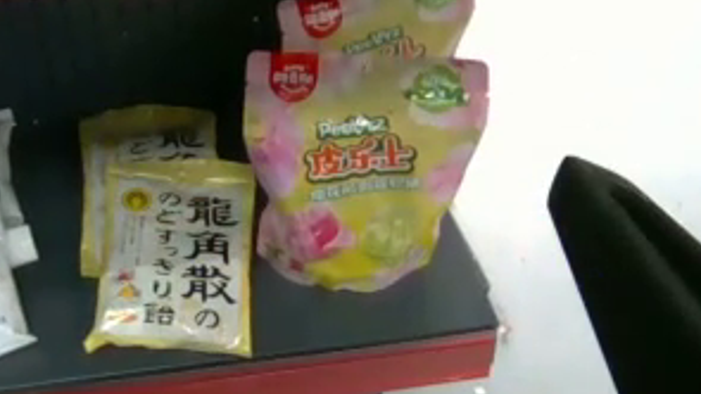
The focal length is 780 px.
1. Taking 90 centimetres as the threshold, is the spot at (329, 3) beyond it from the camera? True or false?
False.
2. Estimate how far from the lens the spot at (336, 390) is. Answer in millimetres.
646
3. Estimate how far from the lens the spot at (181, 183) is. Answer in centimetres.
68.8
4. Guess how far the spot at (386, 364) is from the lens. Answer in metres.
0.649
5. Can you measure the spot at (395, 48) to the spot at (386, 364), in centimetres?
25.0
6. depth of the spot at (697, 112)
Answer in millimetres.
1506
